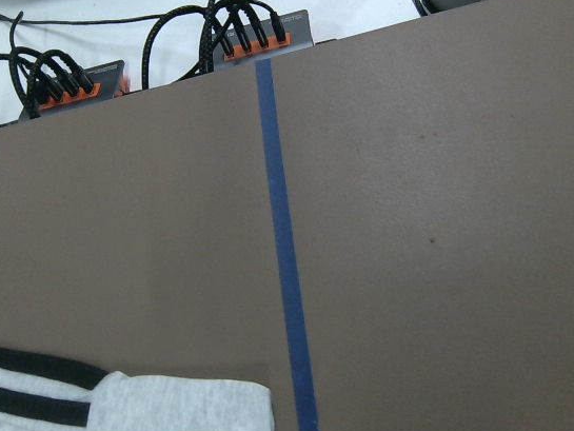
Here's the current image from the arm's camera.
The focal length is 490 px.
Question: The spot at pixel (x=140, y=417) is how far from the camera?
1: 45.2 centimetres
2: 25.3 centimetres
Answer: 2

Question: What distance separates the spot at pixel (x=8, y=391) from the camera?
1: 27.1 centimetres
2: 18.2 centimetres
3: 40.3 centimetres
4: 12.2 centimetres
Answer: 1

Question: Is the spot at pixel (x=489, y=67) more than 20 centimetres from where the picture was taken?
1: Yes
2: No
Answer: 1

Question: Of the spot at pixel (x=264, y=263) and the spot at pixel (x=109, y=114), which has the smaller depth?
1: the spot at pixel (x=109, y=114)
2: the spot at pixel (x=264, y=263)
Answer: 2

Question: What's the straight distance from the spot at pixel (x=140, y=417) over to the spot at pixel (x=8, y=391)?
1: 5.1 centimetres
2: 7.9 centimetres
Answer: 2

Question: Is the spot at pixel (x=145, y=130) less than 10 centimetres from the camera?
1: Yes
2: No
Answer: 2

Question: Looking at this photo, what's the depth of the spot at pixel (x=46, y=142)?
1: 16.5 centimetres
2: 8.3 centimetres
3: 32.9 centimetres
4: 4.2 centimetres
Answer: 3

